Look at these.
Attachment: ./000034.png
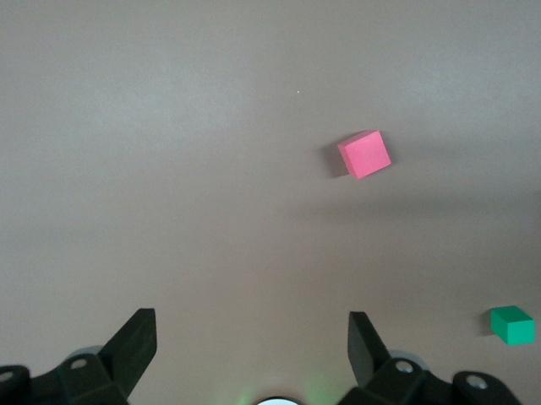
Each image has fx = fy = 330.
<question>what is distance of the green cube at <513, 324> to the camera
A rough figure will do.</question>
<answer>0.61 meters.</answer>
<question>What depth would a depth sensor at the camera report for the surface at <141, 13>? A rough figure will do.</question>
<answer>0.53 meters.</answer>
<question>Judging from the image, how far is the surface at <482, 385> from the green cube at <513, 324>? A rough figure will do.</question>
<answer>0.67 meters.</answer>
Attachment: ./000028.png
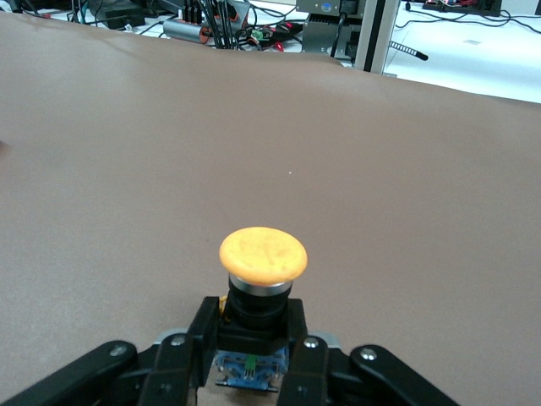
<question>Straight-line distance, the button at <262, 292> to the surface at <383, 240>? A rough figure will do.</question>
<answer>0.15 meters.</answer>
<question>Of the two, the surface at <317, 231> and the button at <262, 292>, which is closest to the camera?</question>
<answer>The button at <262, 292>.</answer>
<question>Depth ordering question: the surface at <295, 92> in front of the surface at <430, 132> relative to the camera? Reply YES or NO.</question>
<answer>NO.</answer>
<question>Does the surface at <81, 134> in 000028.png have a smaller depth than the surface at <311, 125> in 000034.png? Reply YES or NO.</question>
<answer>YES.</answer>
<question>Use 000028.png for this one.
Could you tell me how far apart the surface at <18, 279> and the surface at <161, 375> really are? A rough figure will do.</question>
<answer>0.18 meters.</answer>
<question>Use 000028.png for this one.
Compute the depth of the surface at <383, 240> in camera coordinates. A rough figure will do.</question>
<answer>0.25 meters.</answer>
